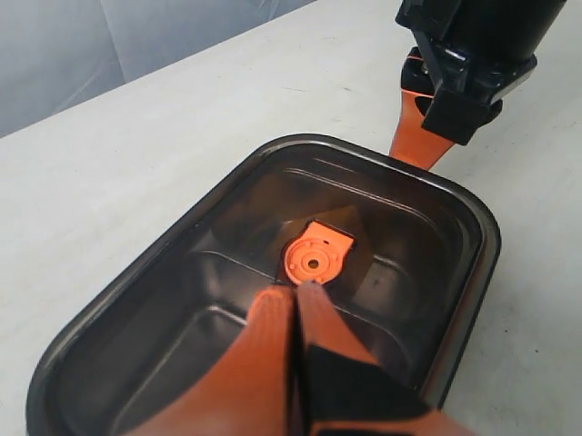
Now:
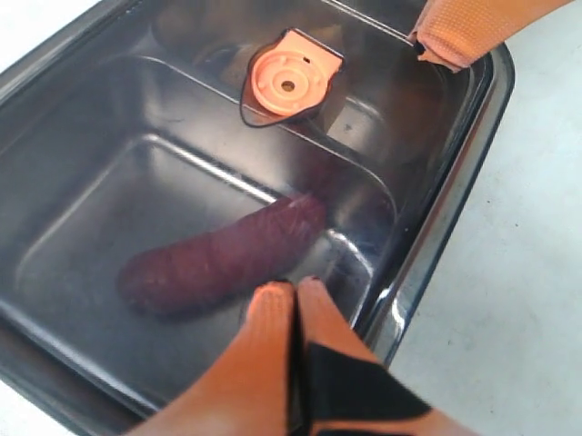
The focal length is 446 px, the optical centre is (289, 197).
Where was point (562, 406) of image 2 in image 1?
out of view
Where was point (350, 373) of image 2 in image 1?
on the gripper
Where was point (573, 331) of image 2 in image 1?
out of view
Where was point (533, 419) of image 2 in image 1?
out of view
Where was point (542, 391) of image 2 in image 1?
out of view
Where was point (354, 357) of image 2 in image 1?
on the gripper
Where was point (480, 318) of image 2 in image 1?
out of view
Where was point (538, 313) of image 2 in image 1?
out of view
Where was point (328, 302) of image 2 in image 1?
on the gripper
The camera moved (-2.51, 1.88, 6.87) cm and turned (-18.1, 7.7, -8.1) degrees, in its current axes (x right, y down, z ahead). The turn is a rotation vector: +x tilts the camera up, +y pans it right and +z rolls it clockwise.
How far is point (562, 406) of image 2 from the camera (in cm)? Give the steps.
Same point in image 1: out of view, so can't triangulate
Depth by eye ≈ 19.4 cm
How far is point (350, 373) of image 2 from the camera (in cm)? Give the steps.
Same point in image 1: it moves with the camera, so can't triangulate
Depth by eye ≈ 7.5 cm
